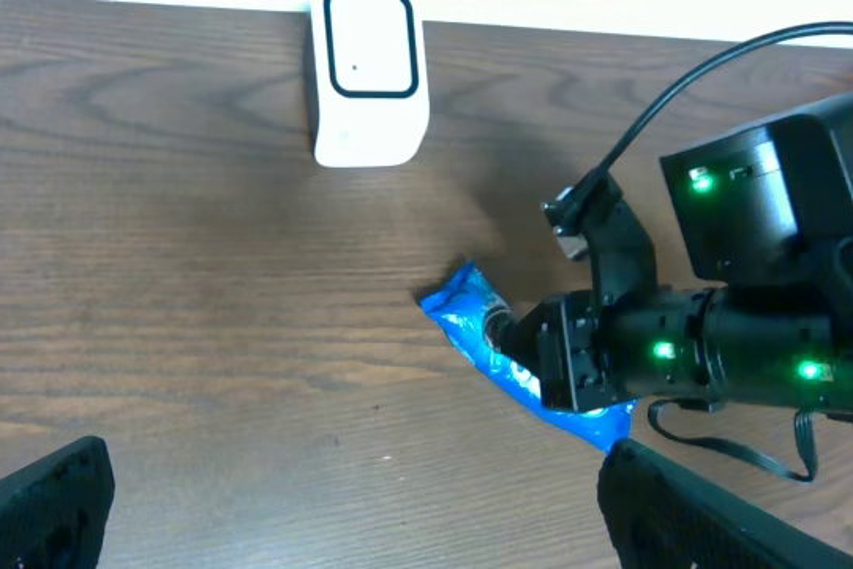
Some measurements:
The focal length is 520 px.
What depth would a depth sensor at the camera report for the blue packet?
Its depth is about 0.392 m.
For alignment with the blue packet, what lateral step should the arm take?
0.078 m right, roughly.
